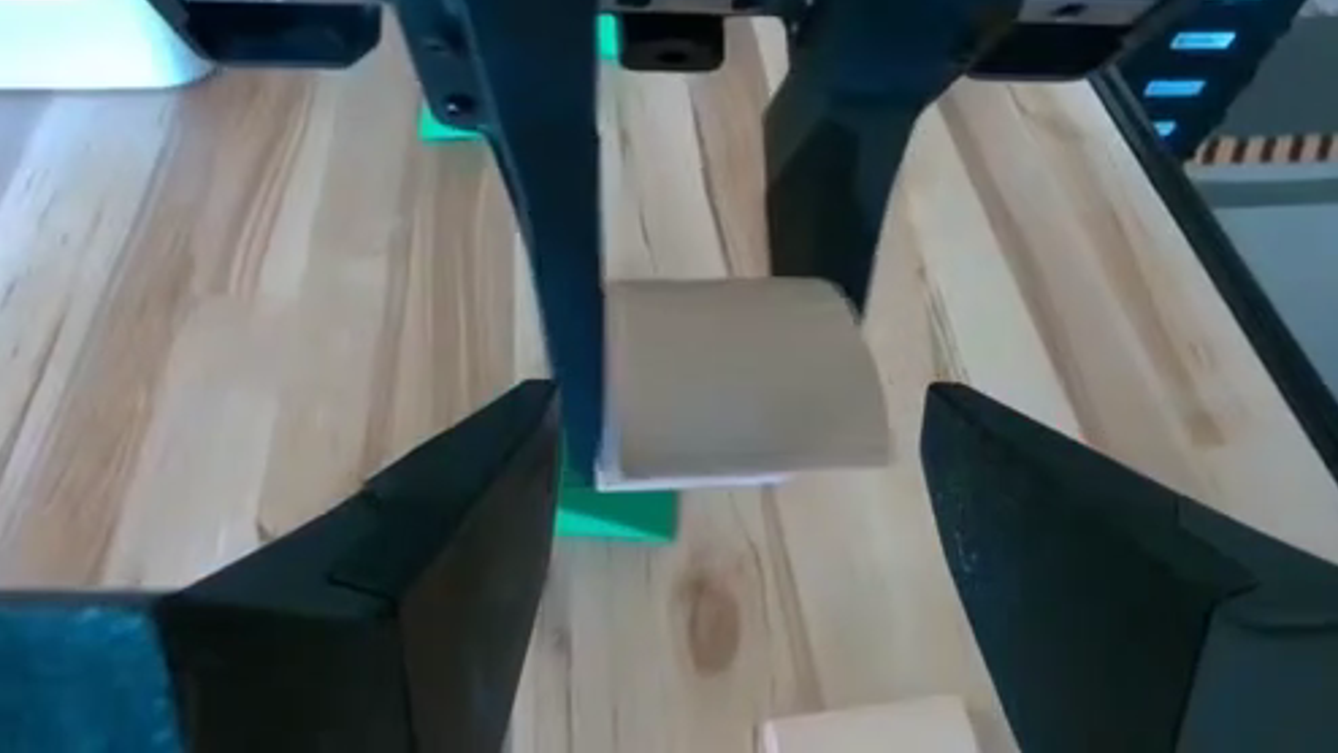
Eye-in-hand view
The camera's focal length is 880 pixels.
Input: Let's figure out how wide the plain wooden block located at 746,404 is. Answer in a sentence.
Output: Side to side, the width of the plain wooden block located at 746,404 is about 1.5 in.
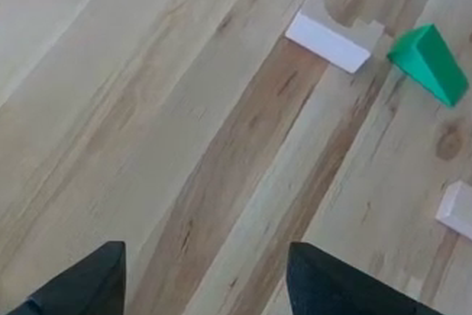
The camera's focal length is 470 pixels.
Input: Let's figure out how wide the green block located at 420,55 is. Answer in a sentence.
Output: Side to side, the width of the green block located at 420,55 is about 1.4 in.
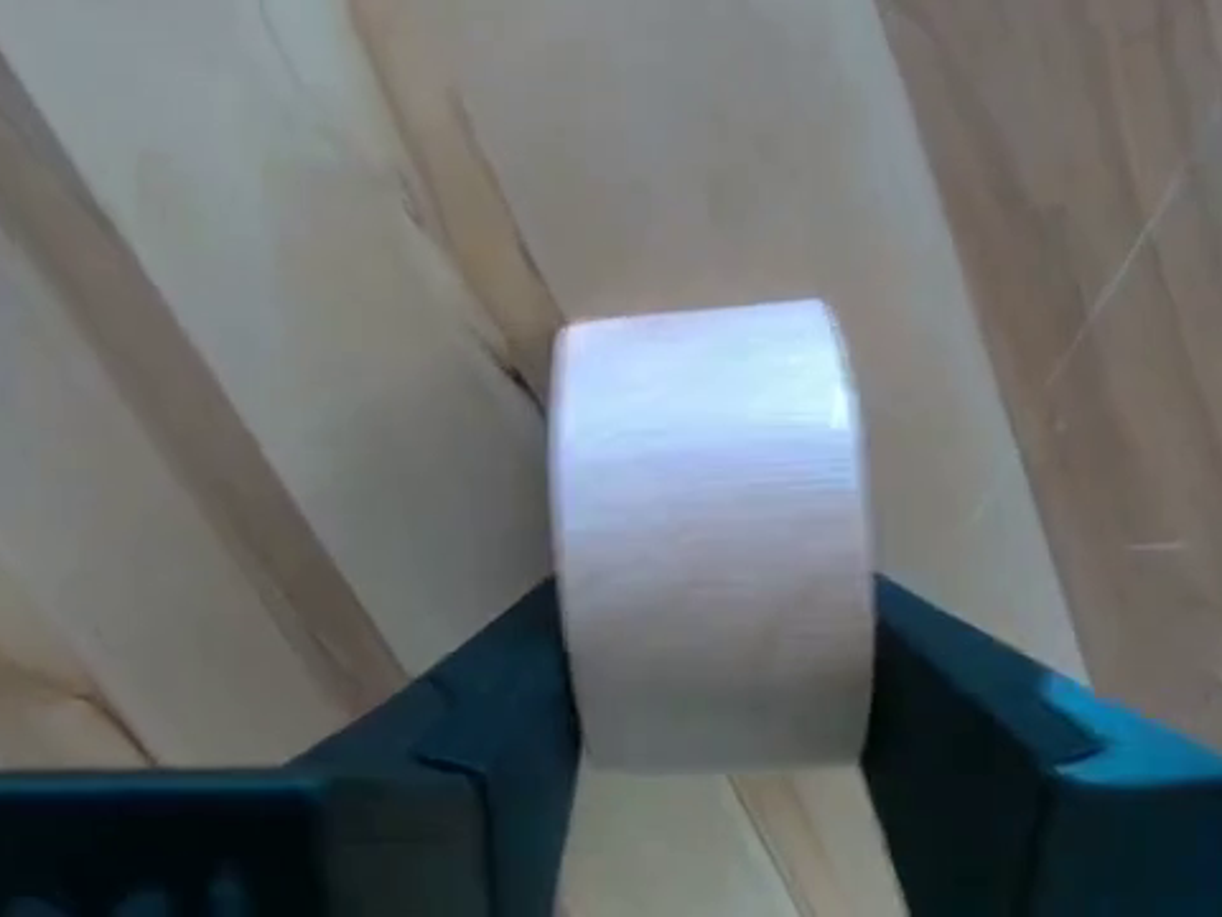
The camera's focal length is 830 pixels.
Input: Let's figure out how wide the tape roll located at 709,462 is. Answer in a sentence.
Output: Side to side, the width of the tape roll located at 709,462 is about 1.2 in.
